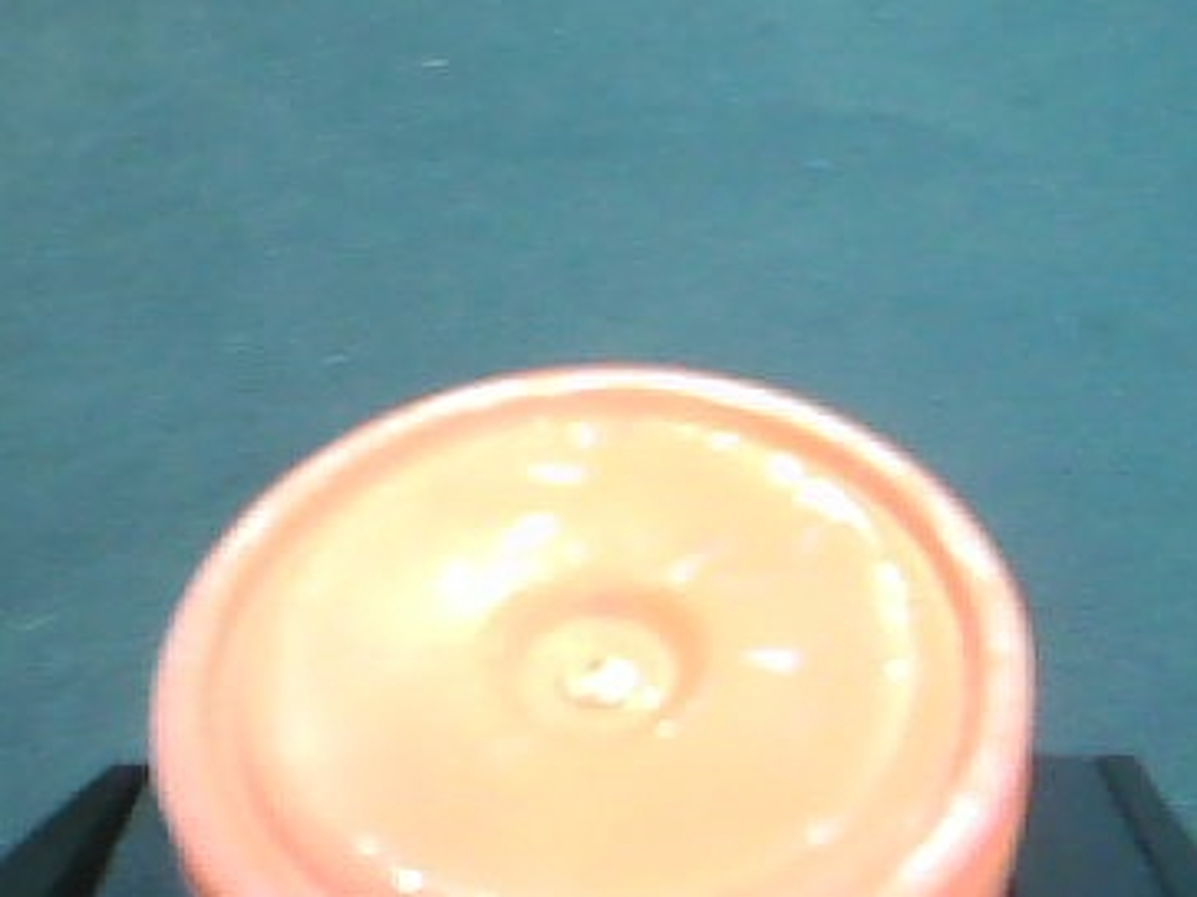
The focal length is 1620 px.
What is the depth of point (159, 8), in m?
0.694
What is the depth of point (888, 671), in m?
0.087
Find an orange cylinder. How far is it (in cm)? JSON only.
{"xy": [591, 704], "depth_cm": 8.6}
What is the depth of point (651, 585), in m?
0.092
